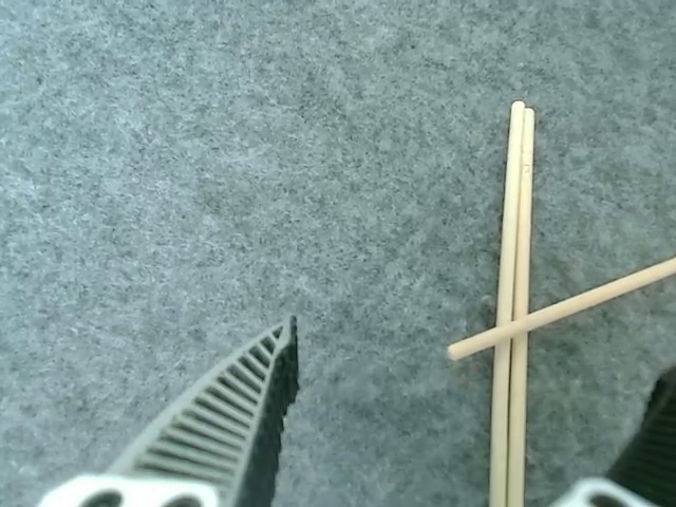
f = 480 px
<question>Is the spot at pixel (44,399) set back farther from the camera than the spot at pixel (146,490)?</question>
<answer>Yes.</answer>
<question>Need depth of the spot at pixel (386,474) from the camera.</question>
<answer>Approximately 16.6 cm.</answer>
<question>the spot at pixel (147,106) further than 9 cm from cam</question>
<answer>Yes.</answer>
